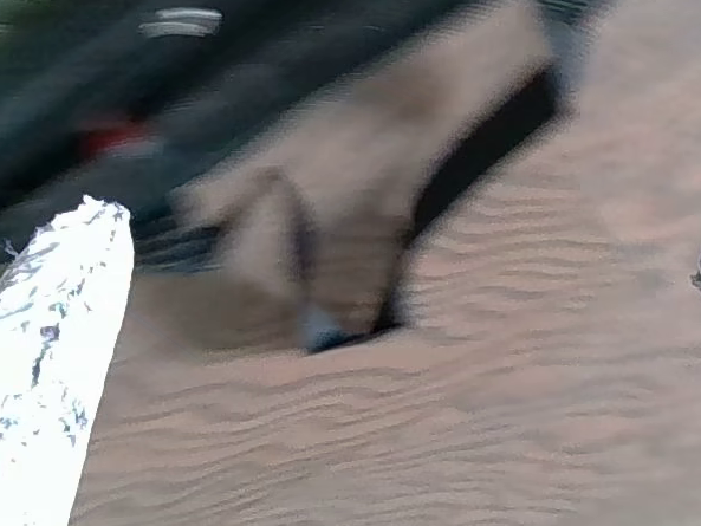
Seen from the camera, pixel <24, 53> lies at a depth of 154 mm.
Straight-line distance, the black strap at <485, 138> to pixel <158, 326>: 199 mm.
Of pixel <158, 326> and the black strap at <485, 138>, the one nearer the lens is the black strap at <485, 138>.
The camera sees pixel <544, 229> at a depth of 377 mm.
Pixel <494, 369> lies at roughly 423 mm from the camera.
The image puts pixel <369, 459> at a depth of 461 mm.
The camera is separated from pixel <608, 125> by 348 mm.
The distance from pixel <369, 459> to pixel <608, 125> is 240 mm.
